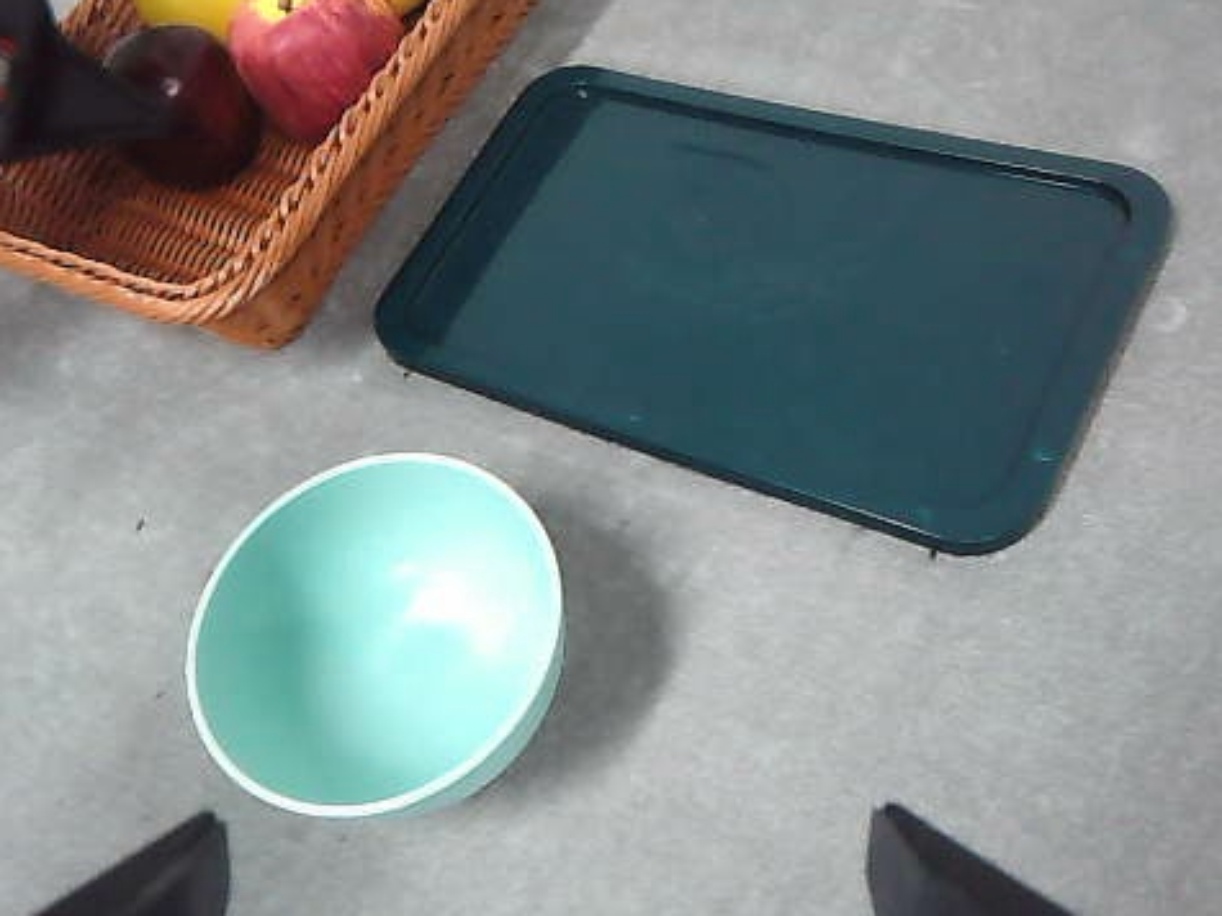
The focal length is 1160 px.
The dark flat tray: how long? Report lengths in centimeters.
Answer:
About 27.1cm.
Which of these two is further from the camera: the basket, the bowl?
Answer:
The basket.
